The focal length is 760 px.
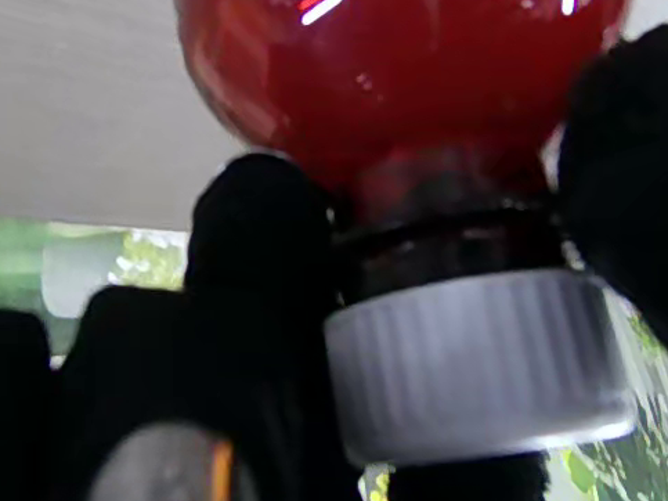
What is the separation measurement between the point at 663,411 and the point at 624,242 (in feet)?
3.06

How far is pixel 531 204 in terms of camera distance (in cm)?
9.5

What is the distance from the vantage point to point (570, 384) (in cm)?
8.8

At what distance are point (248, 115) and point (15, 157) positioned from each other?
0.831ft

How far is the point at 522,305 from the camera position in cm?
8.8

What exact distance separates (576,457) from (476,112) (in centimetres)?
70.1

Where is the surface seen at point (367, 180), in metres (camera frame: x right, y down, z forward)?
(0.004, -0.009, 0.100)

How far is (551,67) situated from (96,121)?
0.25m

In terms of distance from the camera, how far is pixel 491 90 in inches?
3.73

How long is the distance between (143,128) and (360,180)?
0.783 feet

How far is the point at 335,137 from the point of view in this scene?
0.327 ft

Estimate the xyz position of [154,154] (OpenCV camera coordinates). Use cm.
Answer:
(-8.5, -4.5, 34.7)

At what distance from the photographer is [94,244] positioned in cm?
43.9

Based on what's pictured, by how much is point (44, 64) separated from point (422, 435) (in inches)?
8.64

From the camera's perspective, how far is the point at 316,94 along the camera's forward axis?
0.319ft

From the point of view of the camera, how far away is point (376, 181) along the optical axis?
0.325 ft

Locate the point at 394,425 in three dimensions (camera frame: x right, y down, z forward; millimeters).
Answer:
(7, 20, 89)

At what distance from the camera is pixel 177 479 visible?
0.06 metres
